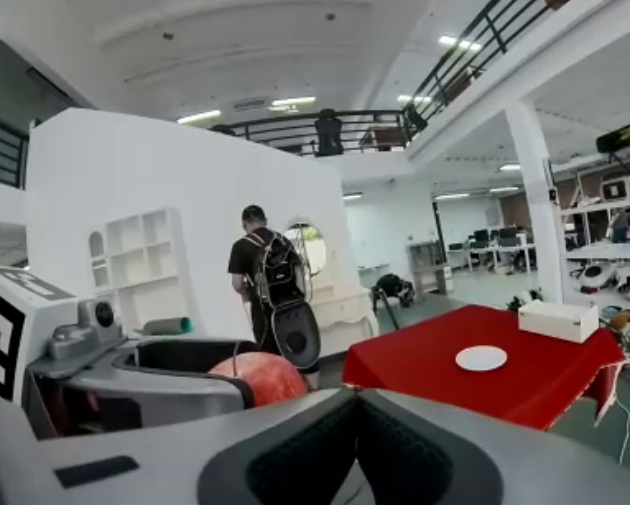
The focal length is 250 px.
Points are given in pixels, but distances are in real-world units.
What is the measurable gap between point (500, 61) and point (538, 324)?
9.090 ft

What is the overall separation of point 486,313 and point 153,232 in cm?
293.0

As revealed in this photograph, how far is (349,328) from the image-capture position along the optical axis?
242.2 cm

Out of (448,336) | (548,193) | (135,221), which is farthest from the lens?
(135,221)

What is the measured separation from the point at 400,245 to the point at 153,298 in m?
4.663

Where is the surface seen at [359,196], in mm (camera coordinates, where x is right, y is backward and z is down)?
(938, -5303, -1226)

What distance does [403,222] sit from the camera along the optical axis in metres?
5.388

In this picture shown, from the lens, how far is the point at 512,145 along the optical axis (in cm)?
363.7

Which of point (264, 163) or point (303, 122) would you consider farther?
point (303, 122)

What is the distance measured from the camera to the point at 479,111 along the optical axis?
7.859ft

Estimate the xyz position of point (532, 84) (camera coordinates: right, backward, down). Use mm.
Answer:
(1959, -1585, -1685)

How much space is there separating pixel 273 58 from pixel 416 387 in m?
7.287

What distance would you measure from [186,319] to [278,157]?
6.096 feet

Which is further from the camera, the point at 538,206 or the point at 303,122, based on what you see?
the point at 303,122

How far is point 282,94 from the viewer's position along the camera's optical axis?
6.907 meters

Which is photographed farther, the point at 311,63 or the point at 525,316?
the point at 311,63

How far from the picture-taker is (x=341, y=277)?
2.637m

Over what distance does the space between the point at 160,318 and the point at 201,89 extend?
21.516 ft

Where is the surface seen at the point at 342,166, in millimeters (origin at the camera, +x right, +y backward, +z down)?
(451, -4196, -1480)

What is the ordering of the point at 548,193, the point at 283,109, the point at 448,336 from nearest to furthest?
1. the point at 448,336
2. the point at 548,193
3. the point at 283,109

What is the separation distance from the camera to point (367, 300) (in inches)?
87.27

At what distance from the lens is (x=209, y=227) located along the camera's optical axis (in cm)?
258.1

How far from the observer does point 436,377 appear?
0.593 metres
